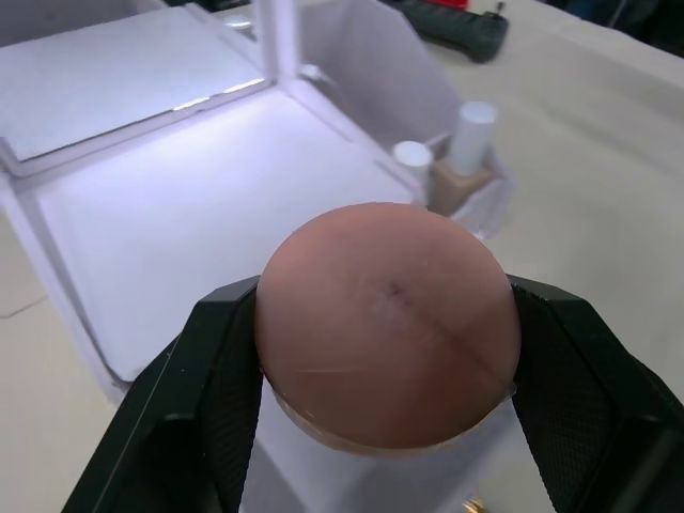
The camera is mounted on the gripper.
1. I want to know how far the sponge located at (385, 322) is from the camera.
About 0.083 m from the camera.
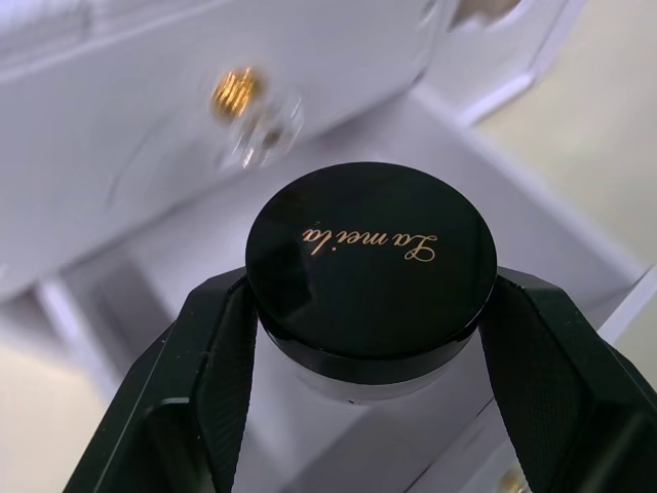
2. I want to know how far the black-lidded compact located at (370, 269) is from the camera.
About 0.081 m from the camera.
